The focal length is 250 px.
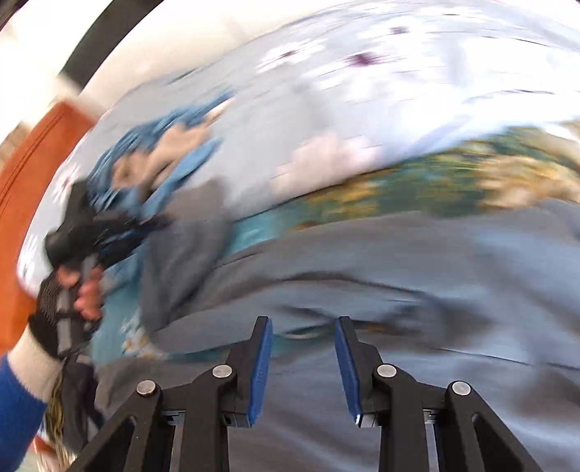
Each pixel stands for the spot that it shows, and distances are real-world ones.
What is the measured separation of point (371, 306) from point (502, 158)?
0.21 m

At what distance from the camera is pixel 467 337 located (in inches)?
5.58

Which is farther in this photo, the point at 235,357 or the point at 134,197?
the point at 134,197

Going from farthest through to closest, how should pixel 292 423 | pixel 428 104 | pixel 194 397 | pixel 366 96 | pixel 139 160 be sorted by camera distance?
pixel 139 160 → pixel 366 96 → pixel 428 104 → pixel 292 423 → pixel 194 397

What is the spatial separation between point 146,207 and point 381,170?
37.7cm

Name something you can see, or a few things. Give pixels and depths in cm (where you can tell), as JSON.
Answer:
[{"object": "blue sleeve", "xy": [2, 424]}, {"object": "grey garment", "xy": [385, 272], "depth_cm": 18.8}, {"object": "orange panel", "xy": [18, 189]}]

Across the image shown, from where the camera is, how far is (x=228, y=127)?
0.40 m

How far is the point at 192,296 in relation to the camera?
0.993ft

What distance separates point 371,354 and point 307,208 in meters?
0.21

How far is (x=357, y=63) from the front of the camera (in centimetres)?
28.8

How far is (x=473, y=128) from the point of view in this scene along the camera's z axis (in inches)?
7.72

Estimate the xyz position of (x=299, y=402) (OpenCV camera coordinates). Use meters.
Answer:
(0.007, 0.141, 0.183)

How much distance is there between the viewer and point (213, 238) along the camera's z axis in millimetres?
316

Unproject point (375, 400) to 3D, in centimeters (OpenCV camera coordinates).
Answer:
(2.5, 4.9, 6.1)

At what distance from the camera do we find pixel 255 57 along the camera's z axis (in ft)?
2.14

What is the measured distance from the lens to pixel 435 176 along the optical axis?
0.22 meters

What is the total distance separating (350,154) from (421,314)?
168 millimetres

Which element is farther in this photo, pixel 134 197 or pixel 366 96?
pixel 134 197
